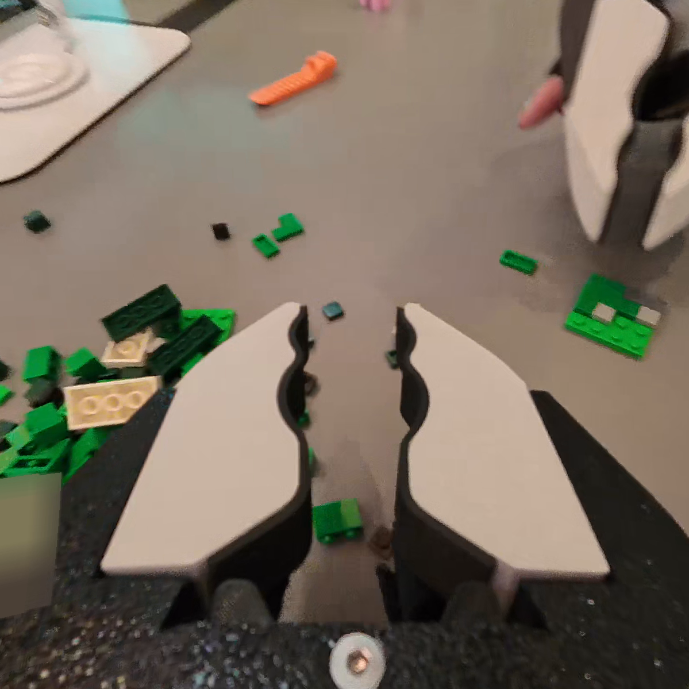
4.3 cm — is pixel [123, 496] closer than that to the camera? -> no
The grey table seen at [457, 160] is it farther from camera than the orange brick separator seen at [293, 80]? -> no
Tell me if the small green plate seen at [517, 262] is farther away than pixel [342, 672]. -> yes
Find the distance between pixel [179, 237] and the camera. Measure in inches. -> 10
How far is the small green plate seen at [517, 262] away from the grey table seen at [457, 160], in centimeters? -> 9
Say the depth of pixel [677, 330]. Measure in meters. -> 0.20
